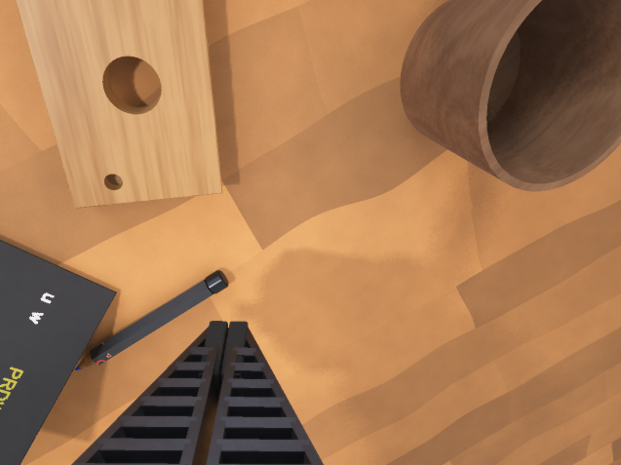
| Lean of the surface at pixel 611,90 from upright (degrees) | 4 |
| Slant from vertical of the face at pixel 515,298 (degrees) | 90 |
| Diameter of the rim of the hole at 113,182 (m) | 0.007 |
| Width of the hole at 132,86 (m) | 0.020 |
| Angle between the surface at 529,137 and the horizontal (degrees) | 86 |
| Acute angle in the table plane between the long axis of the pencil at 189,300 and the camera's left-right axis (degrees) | 27 |
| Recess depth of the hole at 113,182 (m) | 0.007 |
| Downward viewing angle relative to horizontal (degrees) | 58 |
